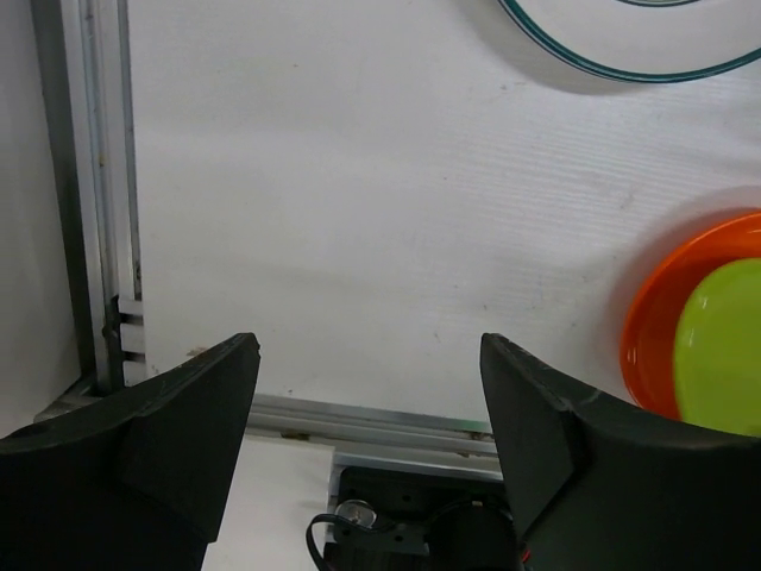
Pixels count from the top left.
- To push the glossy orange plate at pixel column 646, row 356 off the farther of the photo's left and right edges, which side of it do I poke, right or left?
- right
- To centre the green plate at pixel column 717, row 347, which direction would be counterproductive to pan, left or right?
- left
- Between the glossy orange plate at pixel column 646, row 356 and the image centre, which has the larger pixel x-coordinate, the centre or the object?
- the object
